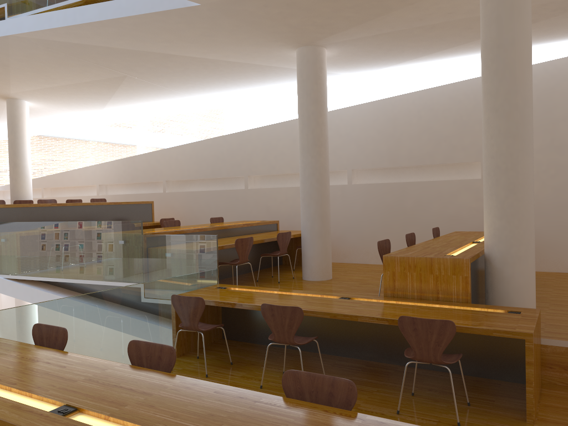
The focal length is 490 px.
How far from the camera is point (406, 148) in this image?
8.06 metres

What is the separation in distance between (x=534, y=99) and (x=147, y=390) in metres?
6.81

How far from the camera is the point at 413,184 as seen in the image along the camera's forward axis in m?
8.03

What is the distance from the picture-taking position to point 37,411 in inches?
86.7

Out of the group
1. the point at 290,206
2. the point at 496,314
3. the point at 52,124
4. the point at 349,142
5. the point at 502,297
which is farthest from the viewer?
the point at 52,124

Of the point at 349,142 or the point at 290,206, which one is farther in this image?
the point at 290,206

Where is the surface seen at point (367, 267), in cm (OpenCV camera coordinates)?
(137, 89, 810)

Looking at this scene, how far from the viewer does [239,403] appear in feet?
7.30

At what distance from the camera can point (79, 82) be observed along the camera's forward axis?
9.10 m

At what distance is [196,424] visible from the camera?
2.03 m

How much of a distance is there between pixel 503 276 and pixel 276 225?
477 centimetres

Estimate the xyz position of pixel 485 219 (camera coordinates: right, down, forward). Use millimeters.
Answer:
(1868, 59, 4558)

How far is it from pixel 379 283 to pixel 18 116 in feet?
27.9

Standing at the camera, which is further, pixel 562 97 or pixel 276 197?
pixel 276 197

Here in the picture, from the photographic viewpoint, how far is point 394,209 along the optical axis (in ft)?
26.9

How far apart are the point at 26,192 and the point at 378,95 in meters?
7.63

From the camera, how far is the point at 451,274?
4218 mm

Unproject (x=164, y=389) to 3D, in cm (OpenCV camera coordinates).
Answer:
(-59, 87, 242)

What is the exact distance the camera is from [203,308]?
4.27m

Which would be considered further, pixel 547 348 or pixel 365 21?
pixel 365 21

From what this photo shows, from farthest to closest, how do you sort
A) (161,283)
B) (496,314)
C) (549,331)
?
(161,283), (549,331), (496,314)

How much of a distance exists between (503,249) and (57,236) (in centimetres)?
548

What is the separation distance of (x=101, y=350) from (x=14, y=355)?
1.28 m
